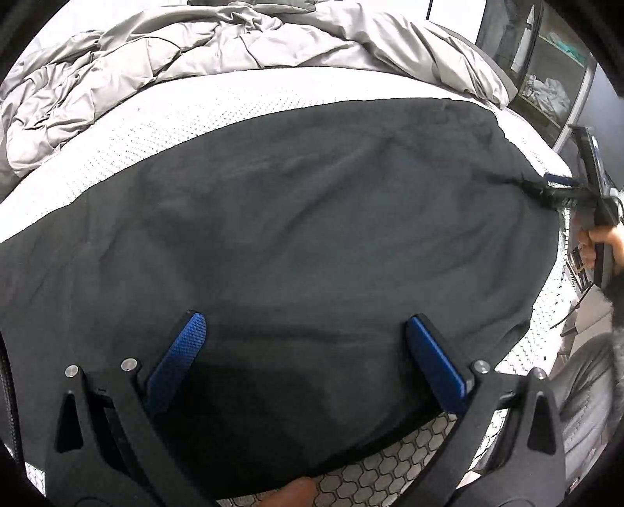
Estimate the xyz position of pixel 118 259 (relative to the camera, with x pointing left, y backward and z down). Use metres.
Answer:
(0.137, -0.134, 0.009)

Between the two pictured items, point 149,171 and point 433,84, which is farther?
point 433,84

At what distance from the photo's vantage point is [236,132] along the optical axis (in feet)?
0.664

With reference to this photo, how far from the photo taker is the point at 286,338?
120 mm

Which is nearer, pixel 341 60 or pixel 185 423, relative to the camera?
pixel 185 423

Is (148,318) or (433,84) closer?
(148,318)

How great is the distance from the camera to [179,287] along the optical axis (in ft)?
0.428

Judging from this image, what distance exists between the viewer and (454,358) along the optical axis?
0.241 ft

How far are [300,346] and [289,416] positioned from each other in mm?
39

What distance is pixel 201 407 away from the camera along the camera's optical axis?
0.315ft

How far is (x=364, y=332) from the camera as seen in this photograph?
0.124m

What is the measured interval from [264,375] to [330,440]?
0.050 m

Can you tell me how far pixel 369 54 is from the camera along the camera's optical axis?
449 millimetres

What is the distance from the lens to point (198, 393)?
0.329 feet

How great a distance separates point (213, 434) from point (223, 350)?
49 millimetres

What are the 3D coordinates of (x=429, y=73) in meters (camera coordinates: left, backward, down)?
(-0.325, -0.442, -0.462)
